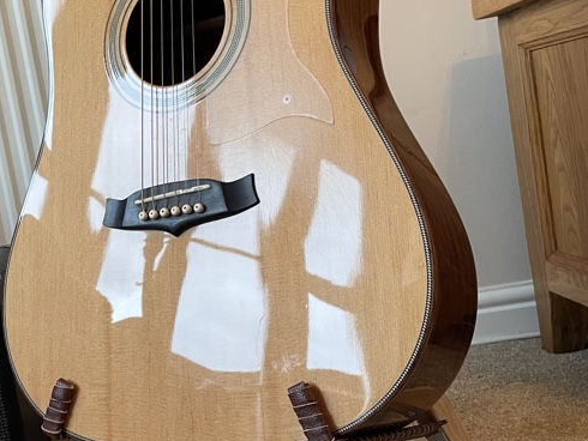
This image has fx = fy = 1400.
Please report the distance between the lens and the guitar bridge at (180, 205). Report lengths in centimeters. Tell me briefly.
From the viewpoint of this photo, the guitar bridge at (180, 205) is 125.4 cm away.

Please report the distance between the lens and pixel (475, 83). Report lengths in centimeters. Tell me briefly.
From the viewpoint of this photo, pixel (475, 83) is 191.3 cm away.

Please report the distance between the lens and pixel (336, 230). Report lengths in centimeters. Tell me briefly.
From the viewpoint of this photo, pixel (336, 230) is 118.3 cm away.

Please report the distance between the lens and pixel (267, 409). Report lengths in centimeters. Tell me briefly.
From the viewpoint of this photo, pixel (267, 409) is 119.6 cm away.

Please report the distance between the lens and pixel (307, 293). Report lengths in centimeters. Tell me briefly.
From the viewpoint of this photo, pixel (307, 293) is 118.9 cm away.

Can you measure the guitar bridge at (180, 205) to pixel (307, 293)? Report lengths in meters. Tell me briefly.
Measured in 3D, the distance from the guitar bridge at (180, 205) to pixel (307, 293) is 0.145 m.

